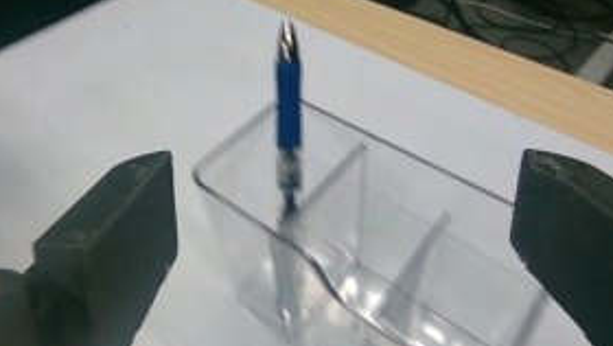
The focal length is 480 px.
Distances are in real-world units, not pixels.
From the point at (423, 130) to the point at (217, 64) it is 18.3 centimetres.
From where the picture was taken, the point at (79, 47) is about 43.3 centimetres away.
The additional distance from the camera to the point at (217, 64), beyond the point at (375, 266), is 14.8 centimetres.
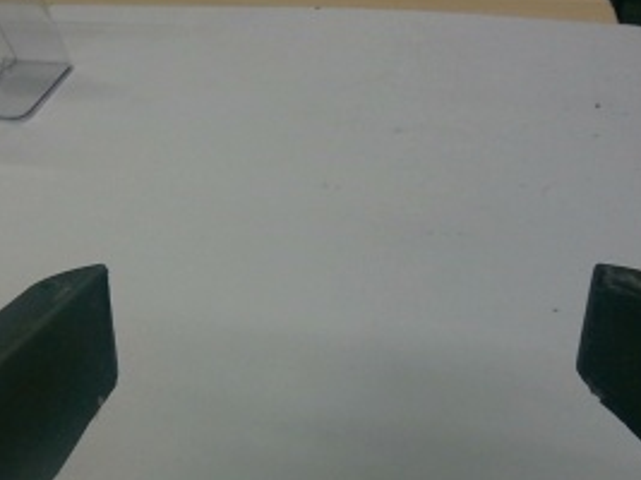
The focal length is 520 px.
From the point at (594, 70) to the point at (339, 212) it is 17.6 centimetres.
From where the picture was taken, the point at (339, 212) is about 23.0 centimetres away.
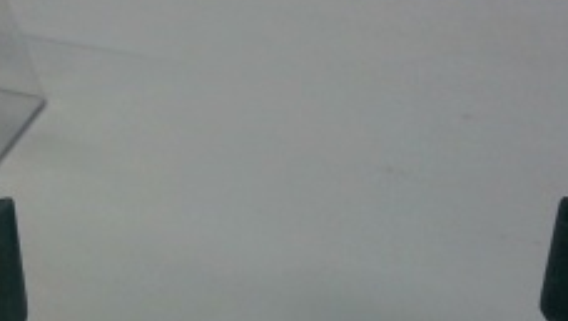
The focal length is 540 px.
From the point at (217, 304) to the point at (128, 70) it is 15.0 centimetres.
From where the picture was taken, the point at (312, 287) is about 20.2 centimetres away.
